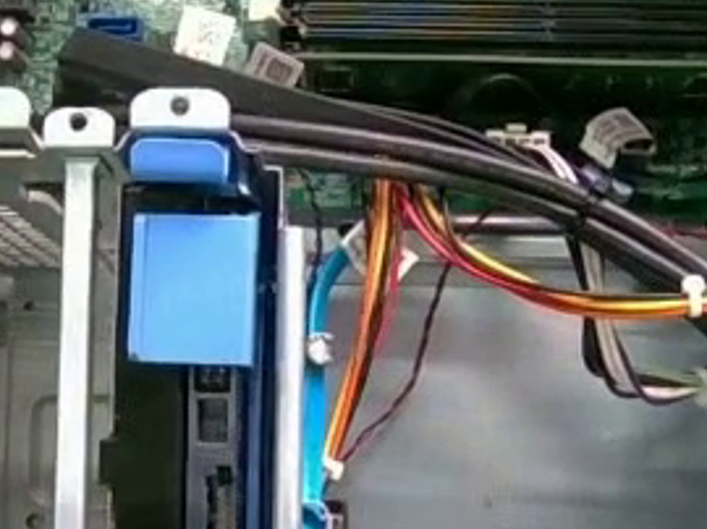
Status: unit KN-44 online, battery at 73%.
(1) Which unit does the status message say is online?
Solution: Unit KN-44
(2) How far away from the viewer does the point at <189, 509> sit? Use metres. Roughly is fine.
Solution: 0.18m
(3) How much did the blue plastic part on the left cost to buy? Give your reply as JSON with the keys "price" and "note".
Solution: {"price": null, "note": "The price can't be told from the photo."}
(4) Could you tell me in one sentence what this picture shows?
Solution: It shows the inside of an opened computer case, with bundled cables, a green circuit board along the top and a blue plastic bracket on the left.
(5) Distance from the point at <189, 509> to the surface at <111, 58>? Use metres. Roughly is fine.
Solution: 0.13m
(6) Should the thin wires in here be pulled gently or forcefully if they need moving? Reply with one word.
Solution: Gently
(7) Of the surface at <140, 244> and the surface at <40, 446>, which lies nearer to the camera?
Solution: the surface at <140, 244>
(8) Between the surface at <111, 58> and the surface at <161, 229>, what's closest to the camera?
Solution: the surface at <161, 229>
